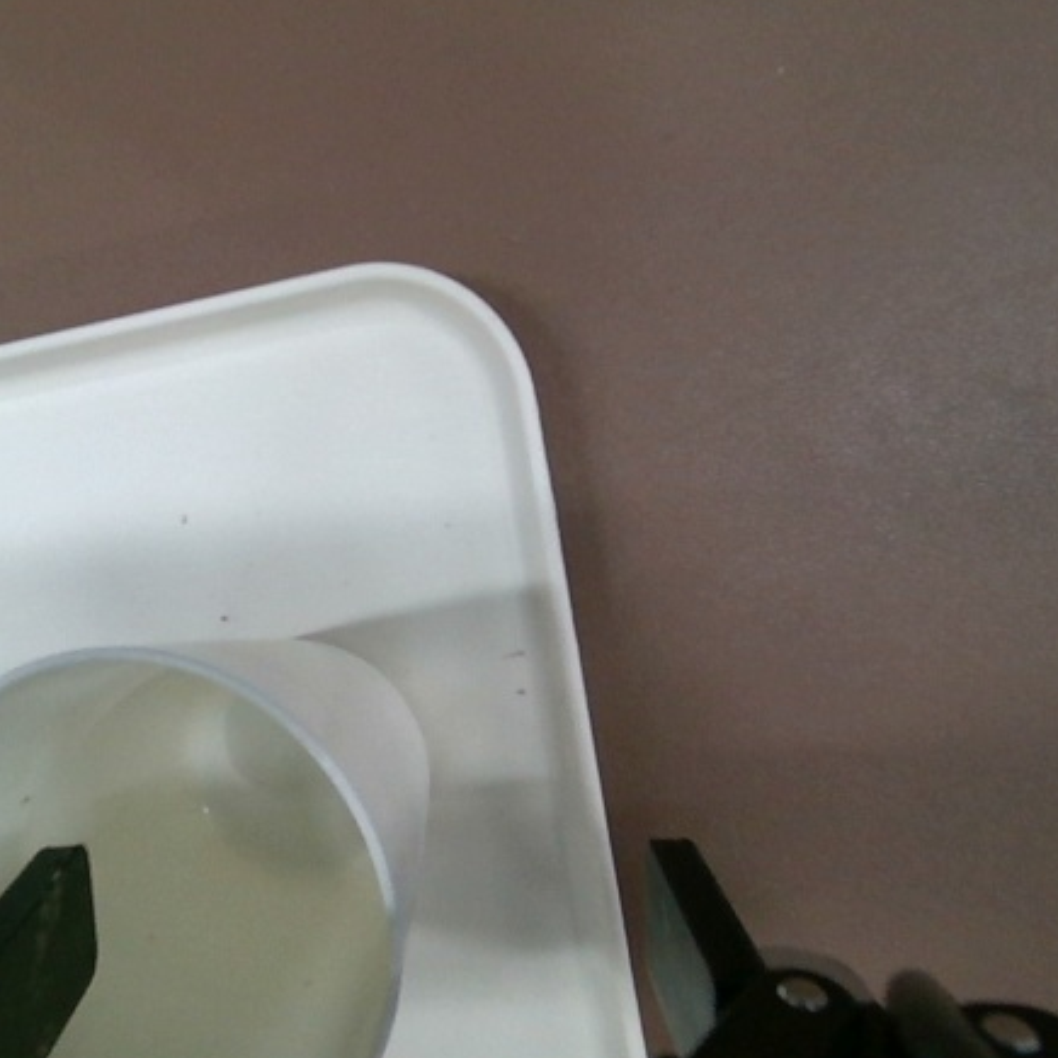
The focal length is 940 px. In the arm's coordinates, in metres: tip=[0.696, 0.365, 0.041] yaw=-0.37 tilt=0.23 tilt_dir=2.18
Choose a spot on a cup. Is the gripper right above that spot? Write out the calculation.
Cup: at (239, 780)
Going straight down, the gripper lands at: (407, 803)
Error right in the image ≈ -0.039 m
Error up in the image ≈ 0.002 m
Image right, in the arm's axes = (cos(yaw), sin(yaw)) = (cos(-0.37), sin(-0.37)) = (0.932, -0.362)
Image up, in the arm's axes = (-sin(yaw), cos(yaw)) = (0.362, 0.932)
Move = error right × image right + error up × image up = -0.039 × (0.932, -0.362) + 0.002 × (0.362, 0.932) = (-0.036, 0.016) m
Goal = tip + move = (0.696, 0.365) + (-0.036, 0.016) = (0.660, 0.381) m
Length of the move = √((-0.036)² + 0.016²) = 0.039 m
Lined up (within 0.02 m)? 0.039 ≥ 0.02, so no
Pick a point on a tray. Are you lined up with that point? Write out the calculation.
Tray: at (304, 457)
Going straight down, the gripper lands at: (407, 803)
Error right in the image ≈ -0.024 m
Error up in the image ≈ 0.073 m
Image right, in the arm's axes = (cos(yaw), sin(yaw)) = (cos(-0.37), sin(-0.37)) = (0.932, -0.362)
Image up, in the arm's axes = (-sin(yaw), cos(yaw)) = (0.362, 0.932)
Move = error right × image right + error up × image up = -0.024 × (0.932, -0.362) + 0.073 × (0.362, 0.932) = (0.004, 0.077) m
Goal = tip + move = (0.696, 0.365) + (0.004, 0.077) = (0.700, 0.442) m
Length of the move = √(0.004² + 0.077²) = 0.077 m
Lined up (within 0.02 m)? 0.077 ≥ 0.02, so no
